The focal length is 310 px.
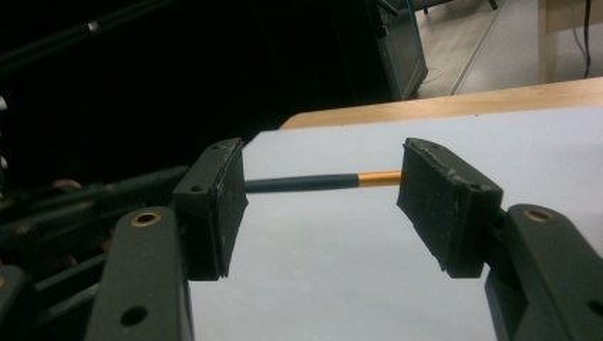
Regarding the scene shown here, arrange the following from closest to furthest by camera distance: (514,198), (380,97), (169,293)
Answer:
(169,293)
(514,198)
(380,97)

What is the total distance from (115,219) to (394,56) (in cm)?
171.0

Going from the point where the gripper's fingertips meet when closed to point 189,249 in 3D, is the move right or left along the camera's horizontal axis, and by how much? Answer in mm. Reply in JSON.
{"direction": "left", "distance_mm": 37}

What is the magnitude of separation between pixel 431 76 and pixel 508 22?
845 millimetres

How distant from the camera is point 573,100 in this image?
0.364 m

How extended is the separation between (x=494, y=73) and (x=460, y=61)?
361 millimetres

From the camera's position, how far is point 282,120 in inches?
61.87

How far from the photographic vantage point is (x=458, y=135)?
0.368 meters

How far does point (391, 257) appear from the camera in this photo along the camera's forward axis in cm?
27.1

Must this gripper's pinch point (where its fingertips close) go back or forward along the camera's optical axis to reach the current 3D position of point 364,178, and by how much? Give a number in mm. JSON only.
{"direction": "forward", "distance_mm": 45}

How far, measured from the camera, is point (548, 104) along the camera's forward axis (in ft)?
1.241

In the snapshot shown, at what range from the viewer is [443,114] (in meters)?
0.452

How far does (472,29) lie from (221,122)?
232.6 centimetres

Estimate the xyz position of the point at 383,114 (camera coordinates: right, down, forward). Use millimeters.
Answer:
(139, -95, 524)

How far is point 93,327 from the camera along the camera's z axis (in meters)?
0.046

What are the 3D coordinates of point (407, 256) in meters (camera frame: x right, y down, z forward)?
(0.092, 0.074, 0.266)

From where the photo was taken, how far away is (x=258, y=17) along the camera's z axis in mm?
1339

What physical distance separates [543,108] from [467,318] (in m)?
0.306

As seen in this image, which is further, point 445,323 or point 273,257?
point 273,257

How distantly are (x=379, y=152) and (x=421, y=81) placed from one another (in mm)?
1823

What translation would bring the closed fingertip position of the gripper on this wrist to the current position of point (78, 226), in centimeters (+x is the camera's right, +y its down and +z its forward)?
(-10.6, 1.8, 2.2)

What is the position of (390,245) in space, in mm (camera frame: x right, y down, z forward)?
(82, 69, 283)

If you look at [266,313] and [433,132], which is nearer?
[266,313]

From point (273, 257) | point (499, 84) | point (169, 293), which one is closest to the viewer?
point (169, 293)

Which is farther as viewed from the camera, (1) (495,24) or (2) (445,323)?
(1) (495,24)

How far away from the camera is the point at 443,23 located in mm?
2965

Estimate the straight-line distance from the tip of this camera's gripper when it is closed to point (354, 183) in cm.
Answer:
5.0
